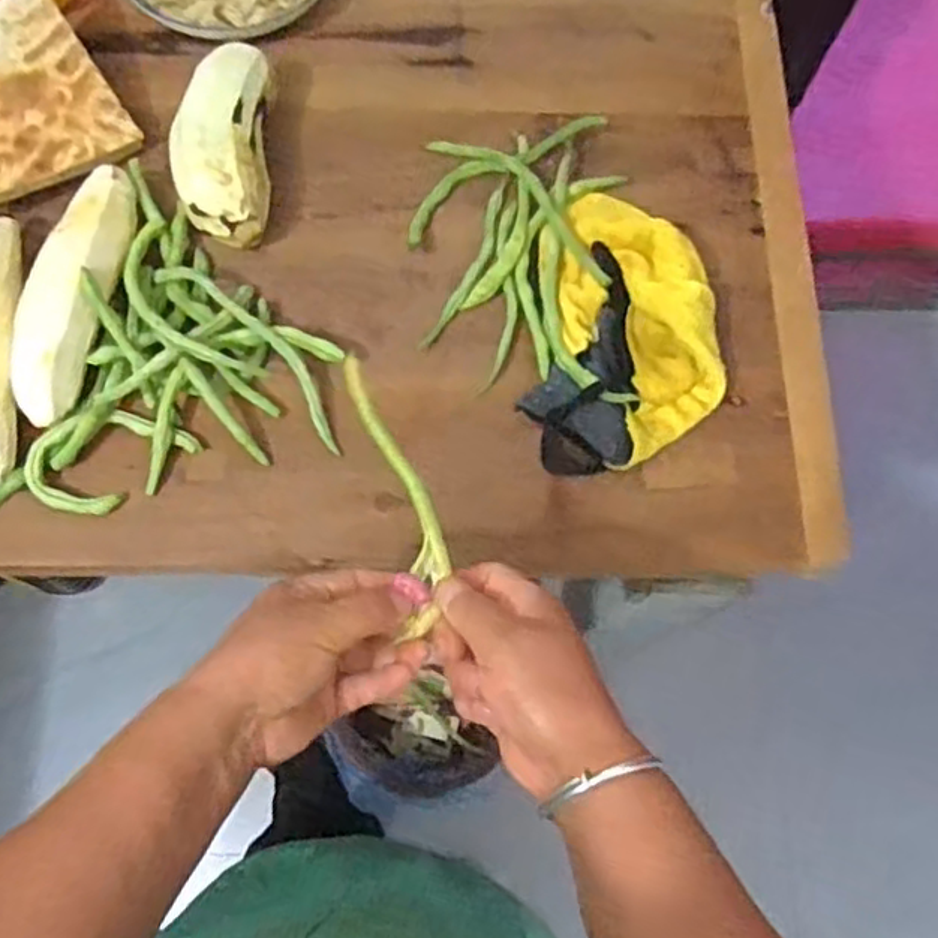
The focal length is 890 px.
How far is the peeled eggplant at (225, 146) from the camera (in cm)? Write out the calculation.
Opposite edges: (228, 43), (228, 246)
True size ≈ 14.3 cm
Size in the image = 246 - 43 = 203 px
Distance = focal length * true size / size in the image = 890 * 14.3 / 203 = 62.7 cm
